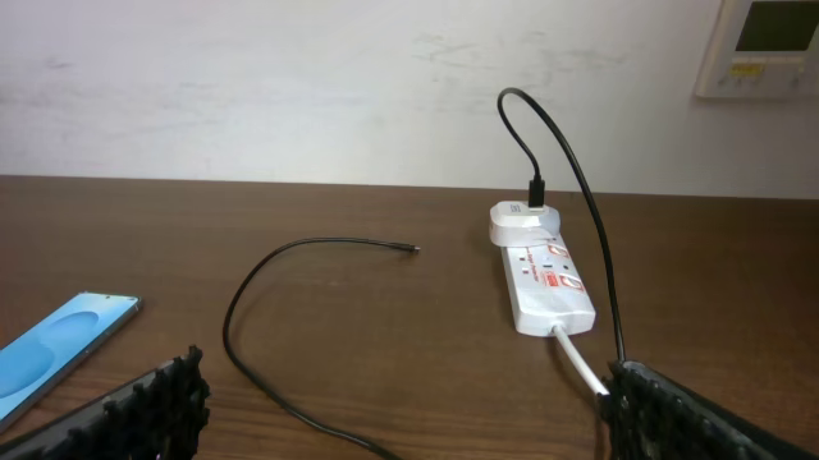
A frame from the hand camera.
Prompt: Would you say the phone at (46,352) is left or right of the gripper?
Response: left

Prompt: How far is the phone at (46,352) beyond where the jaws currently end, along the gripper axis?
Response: 179 mm

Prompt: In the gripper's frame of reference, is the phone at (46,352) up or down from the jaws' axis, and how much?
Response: 150 mm down

